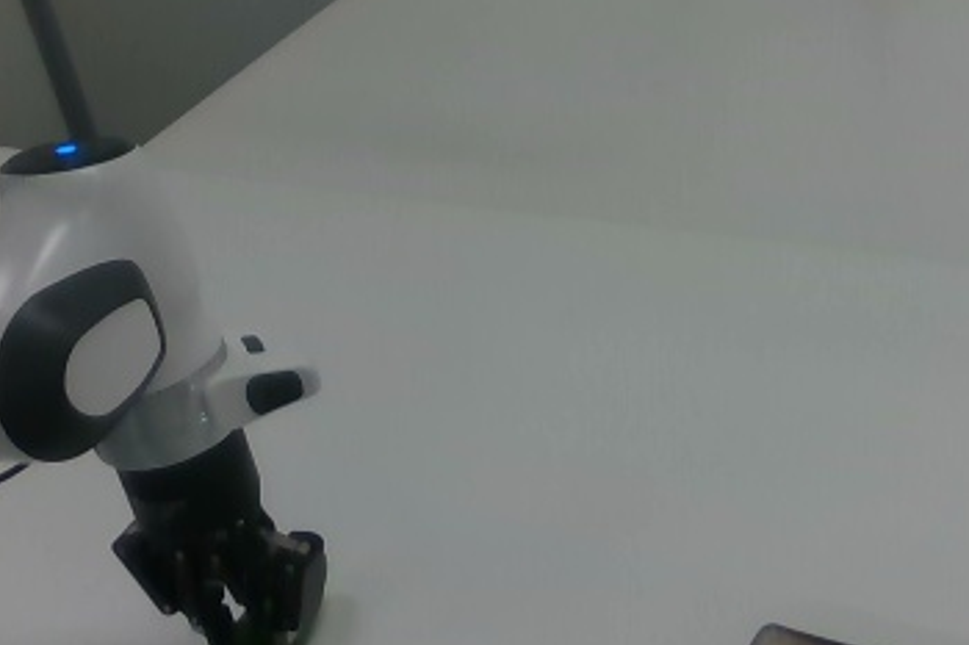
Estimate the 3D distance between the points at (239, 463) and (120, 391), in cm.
13.8
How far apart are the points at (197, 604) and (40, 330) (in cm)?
28.1
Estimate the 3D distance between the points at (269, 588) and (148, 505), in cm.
10.0
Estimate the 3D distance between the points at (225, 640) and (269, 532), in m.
0.109
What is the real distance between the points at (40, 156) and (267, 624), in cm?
31.7
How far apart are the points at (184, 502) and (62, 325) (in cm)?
17.2
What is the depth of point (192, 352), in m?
0.911
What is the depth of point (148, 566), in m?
1.024
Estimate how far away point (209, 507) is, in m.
0.949
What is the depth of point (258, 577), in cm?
101.1
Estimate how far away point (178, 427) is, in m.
0.915
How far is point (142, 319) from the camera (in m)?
0.852
